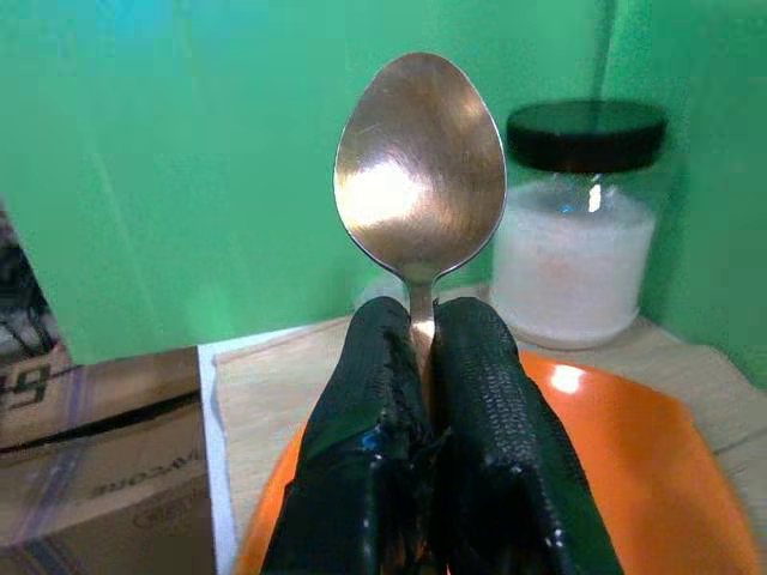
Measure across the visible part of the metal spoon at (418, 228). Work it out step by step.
True size ≈ 3.7 cm
Endpoints: (365, 253), (506, 189)
Apparent size = sqrt((506 - 365)^2 + (253 - 189)^2) = 155 px
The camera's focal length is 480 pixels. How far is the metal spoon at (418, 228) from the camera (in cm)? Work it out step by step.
Depth = focal length * true size / apparent size = 480 * 3.7 / 155 = 11.5 cm
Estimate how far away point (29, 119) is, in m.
0.310
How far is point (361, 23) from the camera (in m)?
0.323
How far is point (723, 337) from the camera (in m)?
0.295
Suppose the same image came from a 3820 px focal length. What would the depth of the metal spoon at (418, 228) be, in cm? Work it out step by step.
Depth = focal length * true size / apparent size = 3820 * 3.7 / 155 = 91.2 cm
